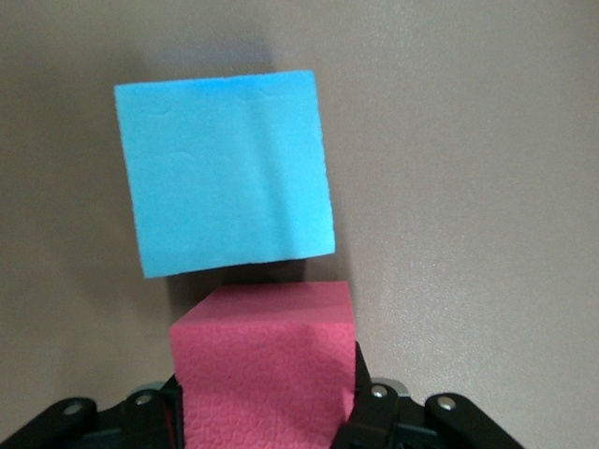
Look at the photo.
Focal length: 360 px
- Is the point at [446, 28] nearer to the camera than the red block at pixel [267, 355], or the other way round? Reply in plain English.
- The nearer to the camera, of the red block at pixel [267, 355] and the point at [446, 28], is the red block at pixel [267, 355].
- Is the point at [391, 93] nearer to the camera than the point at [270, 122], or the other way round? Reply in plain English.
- The nearer to the camera, of the point at [270, 122] and the point at [391, 93], is the point at [270, 122].
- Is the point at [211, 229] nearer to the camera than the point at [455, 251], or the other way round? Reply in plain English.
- The nearer to the camera, of the point at [455, 251] and the point at [211, 229], is the point at [211, 229].
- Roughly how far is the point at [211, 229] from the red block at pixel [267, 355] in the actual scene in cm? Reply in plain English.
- Measured in 3D, the distance from the point at [211, 229] to the red block at pixel [267, 355] is 4 centimetres.
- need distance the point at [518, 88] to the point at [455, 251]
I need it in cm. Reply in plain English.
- Straight-line distance, the point at [518, 88] to the point at [455, 251]: 8 centimetres.
